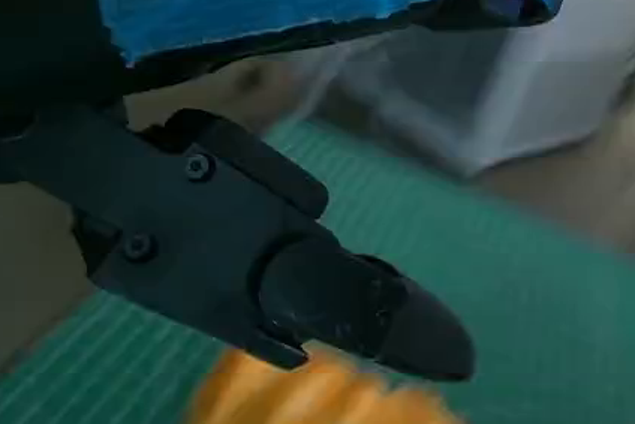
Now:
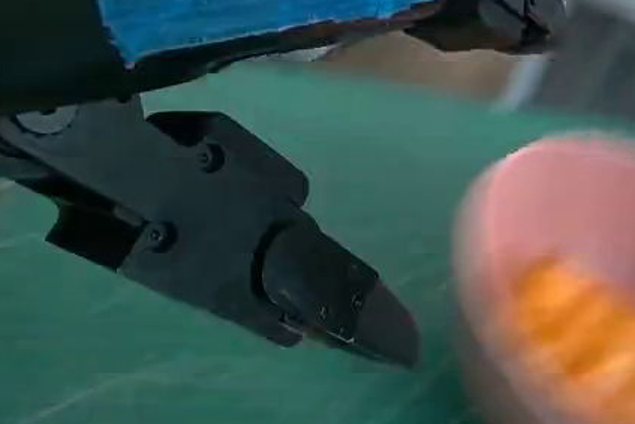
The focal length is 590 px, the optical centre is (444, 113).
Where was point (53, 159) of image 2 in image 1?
on the gripper
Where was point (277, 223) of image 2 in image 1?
on the gripper
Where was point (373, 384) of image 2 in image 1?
out of view
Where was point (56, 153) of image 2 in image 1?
on the gripper
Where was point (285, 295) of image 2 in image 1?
on the gripper
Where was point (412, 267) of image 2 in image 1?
out of view
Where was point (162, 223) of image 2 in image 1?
on the gripper
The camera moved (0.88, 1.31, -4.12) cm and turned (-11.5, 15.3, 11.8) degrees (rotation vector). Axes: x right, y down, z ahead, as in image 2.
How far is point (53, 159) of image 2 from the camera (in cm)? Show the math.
Same point in image 1: it moves with the camera, so can't triangulate
Estimated depth: about 6.5 cm
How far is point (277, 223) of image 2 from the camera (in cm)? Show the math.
Same point in image 1: it moves with the camera, so can't triangulate
Estimated depth: about 9.0 cm
